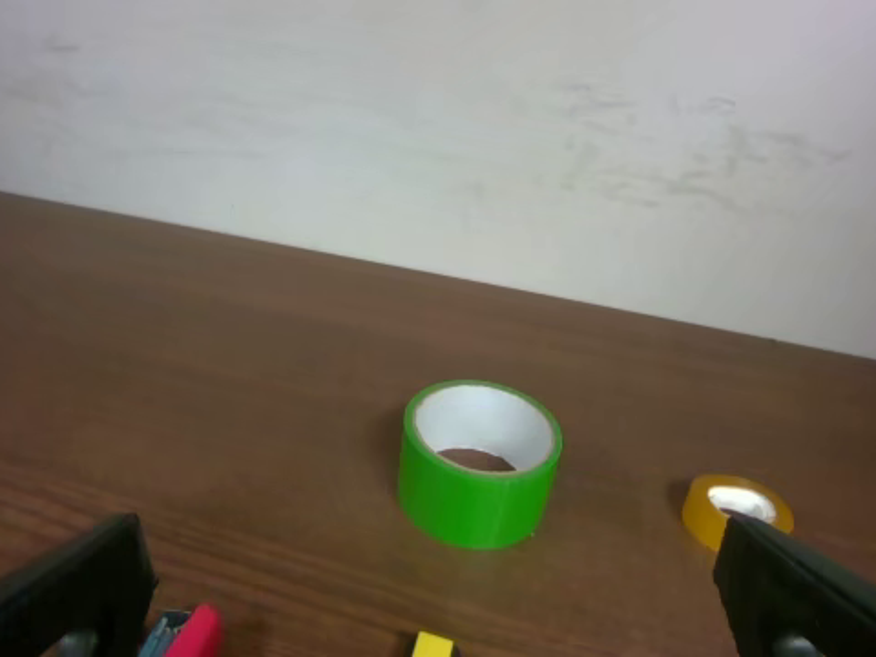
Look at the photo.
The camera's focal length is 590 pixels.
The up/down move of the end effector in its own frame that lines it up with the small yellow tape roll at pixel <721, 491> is 16.9 centimeters down.
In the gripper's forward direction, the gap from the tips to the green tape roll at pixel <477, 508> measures 16.7 centimeters.
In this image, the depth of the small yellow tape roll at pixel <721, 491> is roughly 35.9 centimeters.
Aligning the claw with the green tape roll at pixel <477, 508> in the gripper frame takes 1.9 centimeters right and 14.1 centimeters down.
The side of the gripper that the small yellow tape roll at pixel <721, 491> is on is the right.
